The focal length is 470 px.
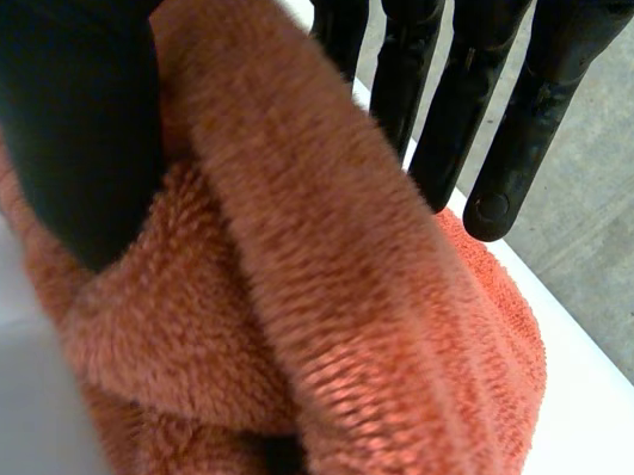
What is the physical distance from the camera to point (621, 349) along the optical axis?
1.806 feet

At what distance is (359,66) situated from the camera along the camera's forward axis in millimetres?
845

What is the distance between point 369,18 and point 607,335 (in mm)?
639

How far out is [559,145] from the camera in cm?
62.0

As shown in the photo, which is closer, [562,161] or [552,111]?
[552,111]

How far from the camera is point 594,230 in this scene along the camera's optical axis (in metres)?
0.584

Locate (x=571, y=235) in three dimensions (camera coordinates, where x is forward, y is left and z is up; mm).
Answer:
(600, -333, 2)

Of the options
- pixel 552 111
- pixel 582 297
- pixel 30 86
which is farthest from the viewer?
pixel 582 297

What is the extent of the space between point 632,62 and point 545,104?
0.607m

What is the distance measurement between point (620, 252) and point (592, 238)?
3.6 centimetres

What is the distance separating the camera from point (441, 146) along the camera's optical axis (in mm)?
135

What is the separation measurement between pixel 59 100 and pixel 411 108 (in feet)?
0.335

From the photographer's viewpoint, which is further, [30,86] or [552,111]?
[552,111]

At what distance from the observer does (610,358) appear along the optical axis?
556 mm

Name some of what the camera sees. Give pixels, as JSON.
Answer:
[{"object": "towel", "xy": [351, 357]}]

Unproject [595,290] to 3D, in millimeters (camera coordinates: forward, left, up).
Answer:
(575, -351, -67)

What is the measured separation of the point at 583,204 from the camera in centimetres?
59.5

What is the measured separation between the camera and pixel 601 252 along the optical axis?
57.6 cm
